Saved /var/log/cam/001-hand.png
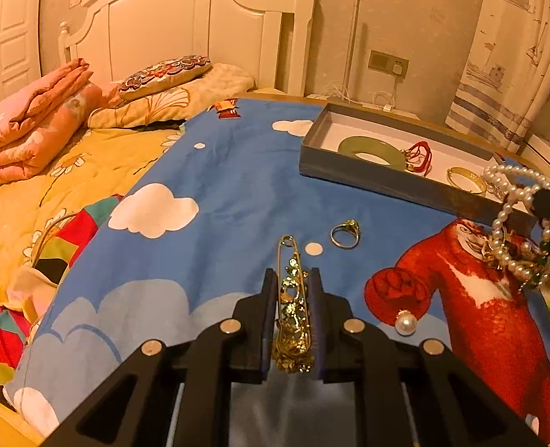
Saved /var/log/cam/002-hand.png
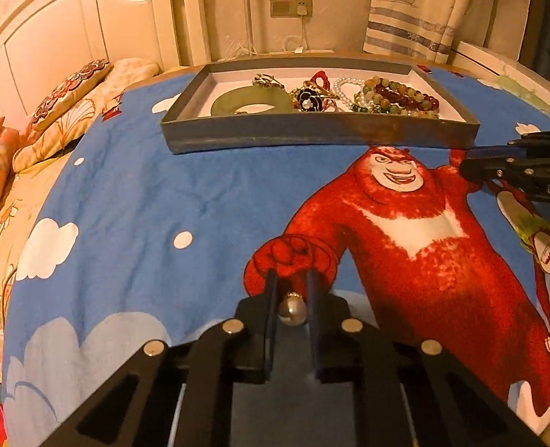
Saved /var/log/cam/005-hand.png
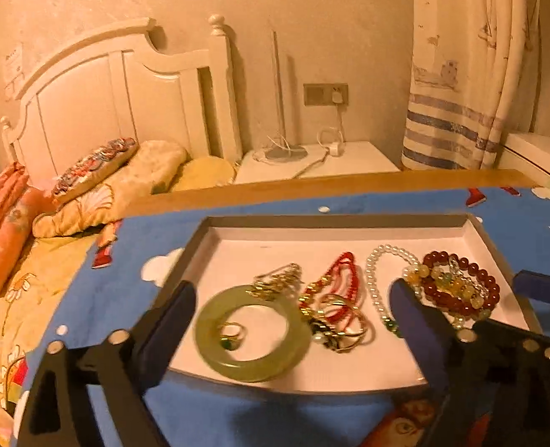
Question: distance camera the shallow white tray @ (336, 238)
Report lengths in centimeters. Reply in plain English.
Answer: Depth: 25.8 centimetres.

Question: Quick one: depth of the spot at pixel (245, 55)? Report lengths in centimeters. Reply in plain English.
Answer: 81.9 centimetres from the camera.

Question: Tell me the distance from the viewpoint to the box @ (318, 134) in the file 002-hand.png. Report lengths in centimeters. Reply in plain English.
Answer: 19.5 centimetres from the camera.

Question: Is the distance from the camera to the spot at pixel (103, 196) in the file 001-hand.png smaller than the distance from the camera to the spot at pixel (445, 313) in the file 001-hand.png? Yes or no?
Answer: no

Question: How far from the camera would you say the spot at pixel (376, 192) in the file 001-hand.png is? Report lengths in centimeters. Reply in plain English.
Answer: About 23.8 centimetres from the camera.

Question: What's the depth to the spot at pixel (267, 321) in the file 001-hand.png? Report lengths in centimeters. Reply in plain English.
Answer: 8.8 centimetres or so.

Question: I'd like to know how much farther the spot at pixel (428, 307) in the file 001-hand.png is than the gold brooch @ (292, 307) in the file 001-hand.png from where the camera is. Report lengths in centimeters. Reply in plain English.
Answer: by 3.1 centimetres

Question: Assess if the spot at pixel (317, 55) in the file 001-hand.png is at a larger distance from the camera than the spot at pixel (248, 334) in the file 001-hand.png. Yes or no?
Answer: yes

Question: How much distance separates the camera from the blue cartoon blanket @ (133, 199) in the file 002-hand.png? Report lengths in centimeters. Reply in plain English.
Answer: I'd say 17.7 centimetres.

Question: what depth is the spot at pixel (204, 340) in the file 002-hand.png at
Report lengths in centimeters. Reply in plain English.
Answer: Estimated at 7.3 centimetres.

